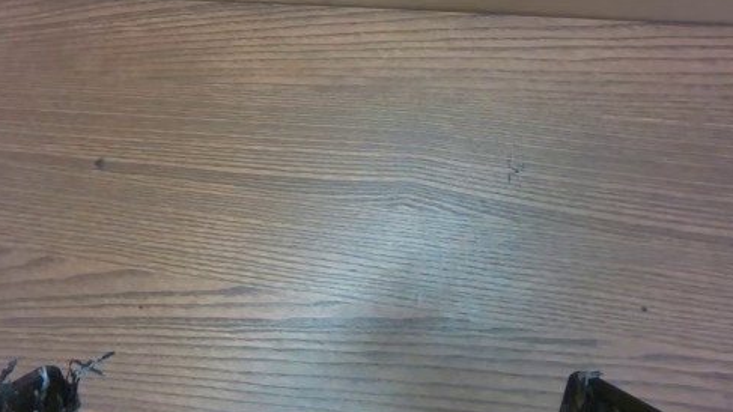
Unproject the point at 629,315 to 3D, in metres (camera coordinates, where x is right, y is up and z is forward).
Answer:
(0.189, -0.079, 0.365)

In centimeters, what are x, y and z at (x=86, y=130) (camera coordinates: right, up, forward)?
(-25.8, 7.0, 43.0)

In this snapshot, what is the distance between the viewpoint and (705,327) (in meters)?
0.360

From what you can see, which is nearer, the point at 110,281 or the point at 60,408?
the point at 60,408

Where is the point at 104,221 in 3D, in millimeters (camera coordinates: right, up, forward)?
(-230, -14, 411)

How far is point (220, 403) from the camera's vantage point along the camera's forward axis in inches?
14.68

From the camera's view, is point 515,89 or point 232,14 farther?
point 232,14

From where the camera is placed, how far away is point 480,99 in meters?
0.406

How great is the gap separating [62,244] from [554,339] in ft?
1.355

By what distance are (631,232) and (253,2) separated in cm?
36.9

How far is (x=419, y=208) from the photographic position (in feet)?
1.287

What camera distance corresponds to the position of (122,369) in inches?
15.11

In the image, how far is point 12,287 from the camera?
40.5cm

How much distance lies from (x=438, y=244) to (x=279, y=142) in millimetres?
157

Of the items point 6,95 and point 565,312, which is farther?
point 6,95

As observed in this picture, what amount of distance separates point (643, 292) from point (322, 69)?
30.3 centimetres

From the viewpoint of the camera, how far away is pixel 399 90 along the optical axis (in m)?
0.413

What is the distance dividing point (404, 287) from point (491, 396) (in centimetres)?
9.9

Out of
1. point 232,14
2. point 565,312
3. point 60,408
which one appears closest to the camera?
point 60,408

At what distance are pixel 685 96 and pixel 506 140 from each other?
0.137 m

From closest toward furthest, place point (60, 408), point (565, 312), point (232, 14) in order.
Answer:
point (60, 408) → point (565, 312) → point (232, 14)

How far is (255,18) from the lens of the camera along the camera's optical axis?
0.438 m

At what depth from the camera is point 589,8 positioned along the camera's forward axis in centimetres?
40.2
